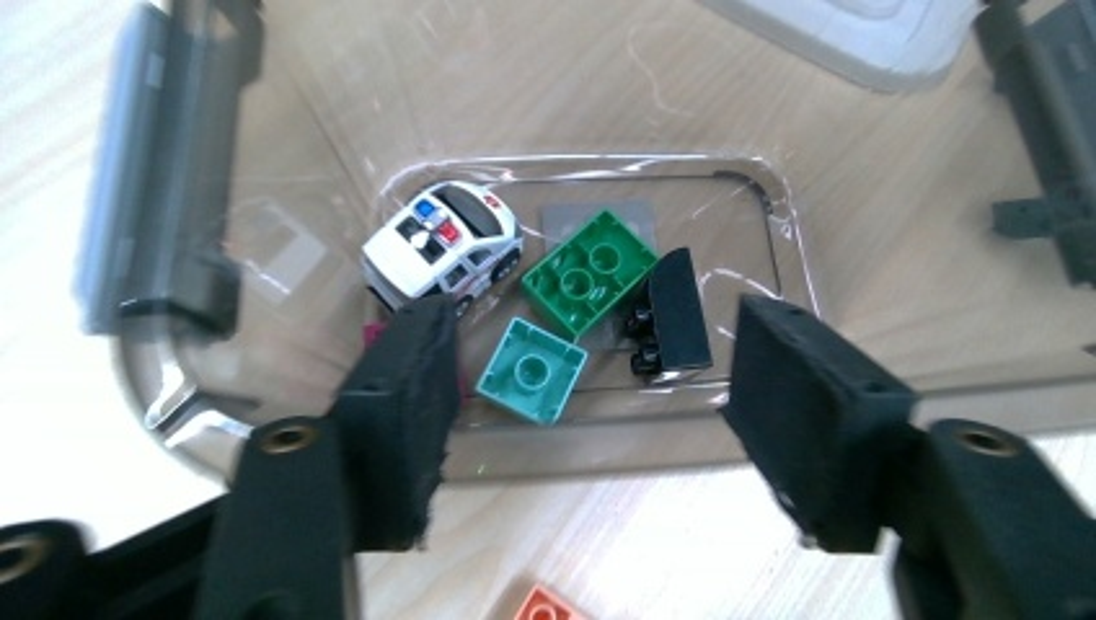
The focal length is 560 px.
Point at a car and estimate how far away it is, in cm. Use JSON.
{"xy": [443, 249], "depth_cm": 20.7}
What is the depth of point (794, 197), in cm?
27.3
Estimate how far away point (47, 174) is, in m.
0.250
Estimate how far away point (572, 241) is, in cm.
22.7
